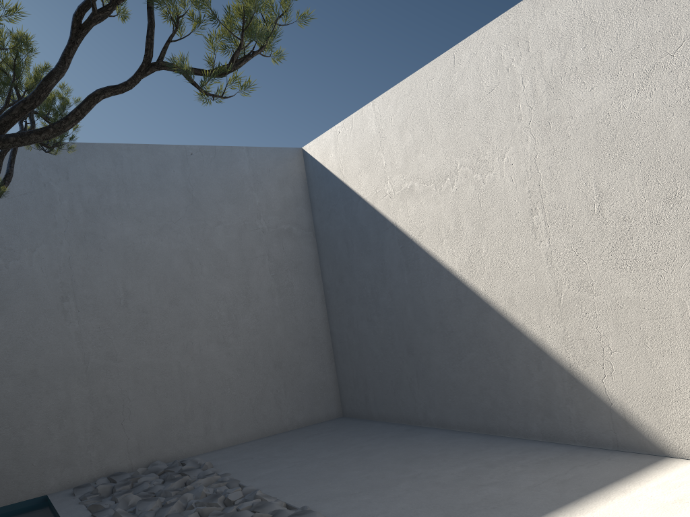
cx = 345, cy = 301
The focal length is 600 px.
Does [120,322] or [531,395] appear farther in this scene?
[120,322]

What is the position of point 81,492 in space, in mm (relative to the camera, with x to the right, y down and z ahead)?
(-1935, 1404, 4382)

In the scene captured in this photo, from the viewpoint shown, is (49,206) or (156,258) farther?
(156,258)

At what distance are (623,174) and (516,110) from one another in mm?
867

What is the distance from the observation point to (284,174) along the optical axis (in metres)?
5.91

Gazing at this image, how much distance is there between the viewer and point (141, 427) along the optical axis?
4962 mm

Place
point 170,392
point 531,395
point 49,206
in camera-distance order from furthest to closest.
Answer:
point 170,392
point 49,206
point 531,395

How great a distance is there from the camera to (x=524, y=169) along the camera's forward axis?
3.78m

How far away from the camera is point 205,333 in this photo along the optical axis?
5328mm

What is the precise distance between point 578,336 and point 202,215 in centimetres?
341

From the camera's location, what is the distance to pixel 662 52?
299 cm

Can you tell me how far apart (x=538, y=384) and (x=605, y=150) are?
4.96 feet

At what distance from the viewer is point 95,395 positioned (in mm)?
4799

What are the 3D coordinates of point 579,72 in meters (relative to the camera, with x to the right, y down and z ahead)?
(1.33, -1.30, 3.38)

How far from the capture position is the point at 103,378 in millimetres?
4842

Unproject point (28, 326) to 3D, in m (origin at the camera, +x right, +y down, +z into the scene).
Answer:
(-2.44, 0.19, 4.59)

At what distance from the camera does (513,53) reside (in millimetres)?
3747

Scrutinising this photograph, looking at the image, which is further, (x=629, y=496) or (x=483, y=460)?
(x=483, y=460)

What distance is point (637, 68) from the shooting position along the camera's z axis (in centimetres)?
310

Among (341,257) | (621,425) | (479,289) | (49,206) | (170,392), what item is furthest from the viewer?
(341,257)

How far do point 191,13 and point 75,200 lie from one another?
3884 mm

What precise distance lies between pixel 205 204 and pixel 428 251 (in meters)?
2.15

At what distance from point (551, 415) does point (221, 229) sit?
3.30 meters
